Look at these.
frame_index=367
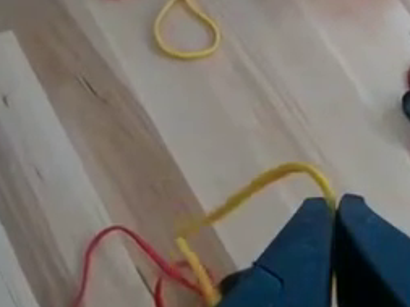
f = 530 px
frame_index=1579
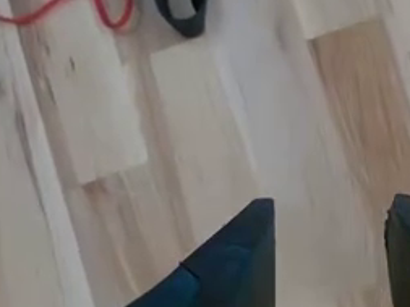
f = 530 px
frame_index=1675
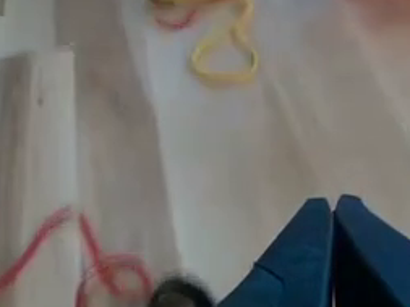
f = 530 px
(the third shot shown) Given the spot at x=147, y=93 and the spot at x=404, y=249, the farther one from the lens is the spot at x=147, y=93.
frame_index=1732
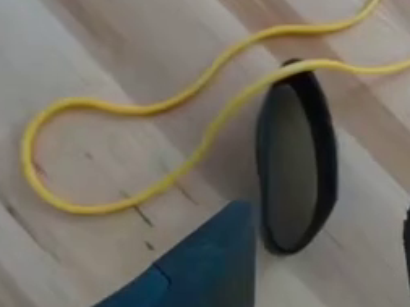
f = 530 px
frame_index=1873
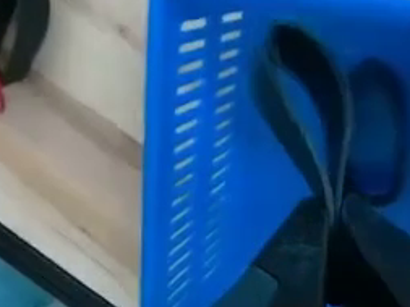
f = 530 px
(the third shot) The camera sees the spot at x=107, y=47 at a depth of 34 centimeters.
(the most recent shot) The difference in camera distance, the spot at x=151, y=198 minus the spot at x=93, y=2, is -5 centimeters.
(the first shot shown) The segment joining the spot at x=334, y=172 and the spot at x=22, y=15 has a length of 20 centimeters.
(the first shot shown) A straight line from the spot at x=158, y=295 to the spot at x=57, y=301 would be 4 centimeters long.
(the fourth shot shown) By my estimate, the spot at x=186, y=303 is 6 centimeters from the camera.
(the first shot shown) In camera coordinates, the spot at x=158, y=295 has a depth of 26 centimeters.
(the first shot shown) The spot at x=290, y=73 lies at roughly 33 centimeters from the camera.
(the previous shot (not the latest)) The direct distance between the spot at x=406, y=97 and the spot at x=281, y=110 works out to 5 centimeters.
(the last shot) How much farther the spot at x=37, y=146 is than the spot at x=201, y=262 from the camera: 5 centimeters.
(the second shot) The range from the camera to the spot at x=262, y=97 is 25 centimeters.
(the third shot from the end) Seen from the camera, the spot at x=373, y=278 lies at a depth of 7 centimeters.
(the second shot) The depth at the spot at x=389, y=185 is 23 centimeters.
